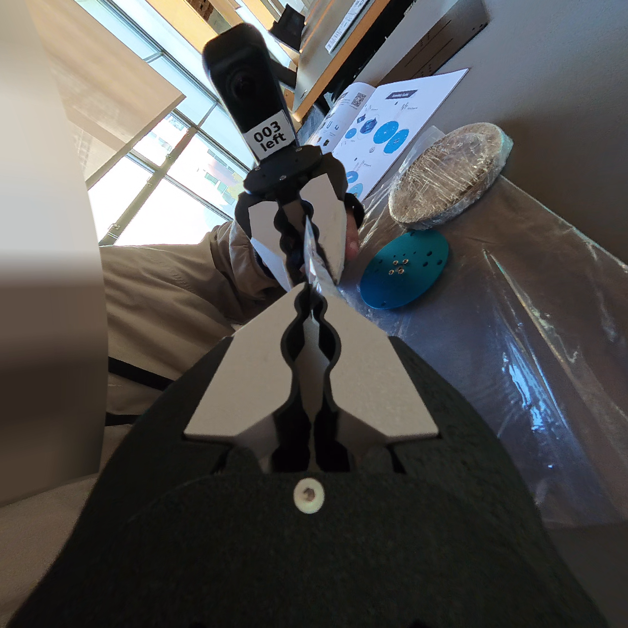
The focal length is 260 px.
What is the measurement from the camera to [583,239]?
13.7 cm

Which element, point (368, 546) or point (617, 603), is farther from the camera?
point (617, 603)

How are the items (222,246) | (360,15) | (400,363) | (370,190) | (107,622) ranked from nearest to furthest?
(107,622) < (400,363) < (370,190) < (222,246) < (360,15)

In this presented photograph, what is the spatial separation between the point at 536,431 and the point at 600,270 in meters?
0.083

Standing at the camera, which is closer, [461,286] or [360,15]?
[461,286]

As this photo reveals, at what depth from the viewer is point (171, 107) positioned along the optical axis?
269.6 cm

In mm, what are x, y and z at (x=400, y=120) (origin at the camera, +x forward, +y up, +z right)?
(340, 250, 112)

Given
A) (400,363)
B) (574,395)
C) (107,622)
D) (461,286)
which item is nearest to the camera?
(107,622)

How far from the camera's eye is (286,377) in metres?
0.079

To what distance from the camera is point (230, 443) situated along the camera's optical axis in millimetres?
63

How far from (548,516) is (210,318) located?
38.8 cm

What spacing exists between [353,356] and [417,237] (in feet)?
0.577

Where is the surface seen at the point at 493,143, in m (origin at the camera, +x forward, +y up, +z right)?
(0.195, 0.126, 0.133)

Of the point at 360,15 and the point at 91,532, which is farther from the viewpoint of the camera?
the point at 360,15

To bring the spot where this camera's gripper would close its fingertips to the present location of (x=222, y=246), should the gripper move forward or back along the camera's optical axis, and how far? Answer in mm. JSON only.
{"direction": "forward", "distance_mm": 249}

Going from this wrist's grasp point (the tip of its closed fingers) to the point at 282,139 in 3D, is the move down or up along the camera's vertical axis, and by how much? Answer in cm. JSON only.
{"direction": "up", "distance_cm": 13.8}

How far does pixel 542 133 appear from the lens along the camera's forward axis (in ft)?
0.593

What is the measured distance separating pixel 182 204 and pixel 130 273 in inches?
102.82

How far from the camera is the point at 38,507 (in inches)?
7.99

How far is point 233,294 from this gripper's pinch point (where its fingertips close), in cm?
30.1

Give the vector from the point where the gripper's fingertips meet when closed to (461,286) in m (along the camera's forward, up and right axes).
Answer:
(0.026, 0.004, 0.101)

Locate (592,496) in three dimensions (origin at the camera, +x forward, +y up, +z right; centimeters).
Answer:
(10.0, -6.9, 10.6)

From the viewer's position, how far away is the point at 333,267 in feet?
0.516

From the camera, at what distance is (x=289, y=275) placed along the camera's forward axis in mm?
162

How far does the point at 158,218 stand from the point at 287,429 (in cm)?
272.3

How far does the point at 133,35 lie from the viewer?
129.56 inches

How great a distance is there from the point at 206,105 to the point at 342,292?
4823 millimetres
